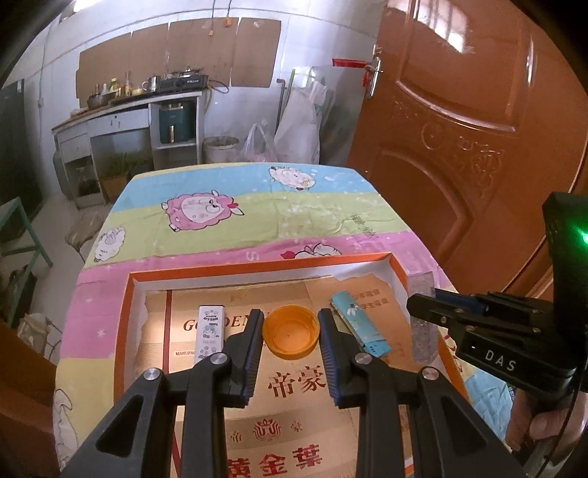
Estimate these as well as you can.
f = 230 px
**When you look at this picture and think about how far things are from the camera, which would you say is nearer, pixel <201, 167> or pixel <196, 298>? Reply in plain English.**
Closer: pixel <196, 298>

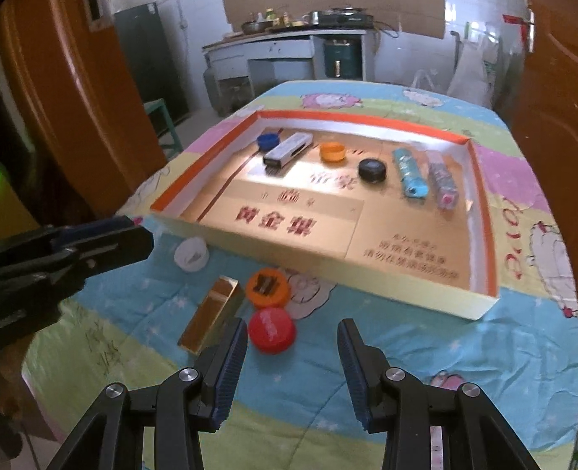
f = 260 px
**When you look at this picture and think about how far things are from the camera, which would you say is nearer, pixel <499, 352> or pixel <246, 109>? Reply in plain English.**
Closer: pixel <499, 352>

